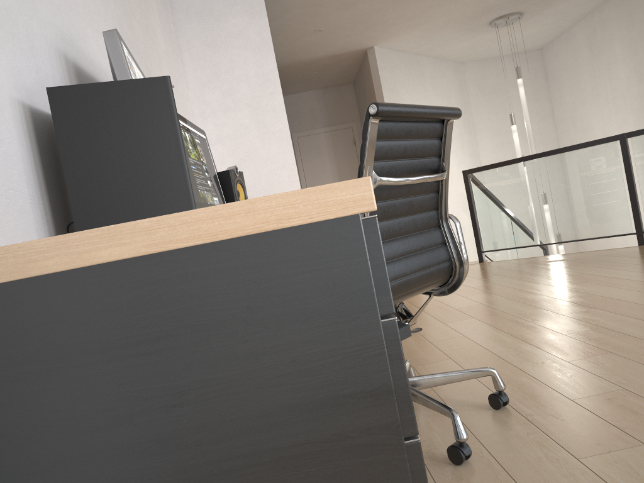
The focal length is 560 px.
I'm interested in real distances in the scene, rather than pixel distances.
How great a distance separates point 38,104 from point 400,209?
3.25 ft

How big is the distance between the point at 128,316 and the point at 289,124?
7.78 metres

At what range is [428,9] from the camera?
5783 mm

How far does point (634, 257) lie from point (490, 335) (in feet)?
7.36

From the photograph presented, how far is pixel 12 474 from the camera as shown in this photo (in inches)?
25.5

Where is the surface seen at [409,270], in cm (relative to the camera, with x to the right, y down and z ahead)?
(26, 9, 167)

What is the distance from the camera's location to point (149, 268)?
654mm

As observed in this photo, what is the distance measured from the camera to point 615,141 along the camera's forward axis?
4.96 meters

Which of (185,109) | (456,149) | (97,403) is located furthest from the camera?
(456,149)

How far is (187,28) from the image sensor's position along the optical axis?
3.61 metres

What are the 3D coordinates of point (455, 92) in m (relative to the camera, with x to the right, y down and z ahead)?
(1.93, -2.15, 8.05)

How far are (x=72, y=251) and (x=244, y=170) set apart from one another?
304cm

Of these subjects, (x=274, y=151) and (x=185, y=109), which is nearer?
(x=185, y=109)

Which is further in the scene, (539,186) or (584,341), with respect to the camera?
(539,186)

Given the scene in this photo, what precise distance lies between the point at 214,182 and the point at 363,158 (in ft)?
4.35

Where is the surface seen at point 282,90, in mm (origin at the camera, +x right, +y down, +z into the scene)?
(-557, -2136, 7909)

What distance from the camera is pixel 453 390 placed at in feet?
6.89

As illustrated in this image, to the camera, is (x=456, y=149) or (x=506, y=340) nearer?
(x=506, y=340)

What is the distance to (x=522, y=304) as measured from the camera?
3.43m

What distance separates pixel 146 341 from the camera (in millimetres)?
655

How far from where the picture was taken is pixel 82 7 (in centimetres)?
168

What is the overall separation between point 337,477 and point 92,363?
32 centimetres

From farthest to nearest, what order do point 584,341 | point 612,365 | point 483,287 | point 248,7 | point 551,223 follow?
1. point 551,223
2. point 483,287
3. point 248,7
4. point 584,341
5. point 612,365
